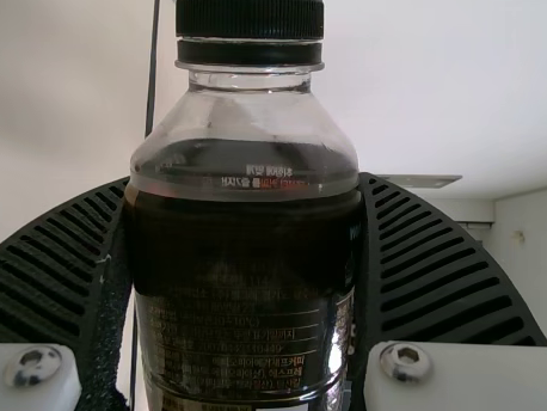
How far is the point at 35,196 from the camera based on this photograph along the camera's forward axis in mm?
398

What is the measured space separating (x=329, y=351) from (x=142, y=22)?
1.776ft

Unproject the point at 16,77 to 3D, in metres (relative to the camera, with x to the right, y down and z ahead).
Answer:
(-0.205, -0.102, 0.362)

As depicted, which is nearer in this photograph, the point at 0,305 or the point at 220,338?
the point at 0,305

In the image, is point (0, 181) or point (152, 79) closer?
point (0, 181)

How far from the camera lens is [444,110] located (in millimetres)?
1093

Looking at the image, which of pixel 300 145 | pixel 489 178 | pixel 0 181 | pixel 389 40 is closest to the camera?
pixel 300 145

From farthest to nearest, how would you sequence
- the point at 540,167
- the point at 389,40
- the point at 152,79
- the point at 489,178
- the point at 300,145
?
the point at 489,178 → the point at 540,167 → the point at 389,40 → the point at 152,79 → the point at 300,145

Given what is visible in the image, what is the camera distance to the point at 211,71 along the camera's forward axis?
0.354 feet

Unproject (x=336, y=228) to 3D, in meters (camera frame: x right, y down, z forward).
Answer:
(0.014, 0.005, 0.106)

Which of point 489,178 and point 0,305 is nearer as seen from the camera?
point 0,305

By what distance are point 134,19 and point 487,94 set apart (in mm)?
761

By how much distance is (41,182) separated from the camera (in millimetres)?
404

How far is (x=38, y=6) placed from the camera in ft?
1.25

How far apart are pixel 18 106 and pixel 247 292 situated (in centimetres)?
34.6

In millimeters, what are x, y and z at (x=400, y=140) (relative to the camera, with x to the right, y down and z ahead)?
(369, -190, 1347)

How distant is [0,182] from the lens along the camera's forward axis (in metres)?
0.36

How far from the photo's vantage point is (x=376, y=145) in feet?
4.66

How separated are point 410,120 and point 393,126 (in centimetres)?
6.1

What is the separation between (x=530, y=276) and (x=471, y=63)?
1254 mm

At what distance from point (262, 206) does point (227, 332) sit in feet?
0.10

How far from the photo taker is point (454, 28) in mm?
740

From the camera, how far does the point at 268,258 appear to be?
10.2 cm
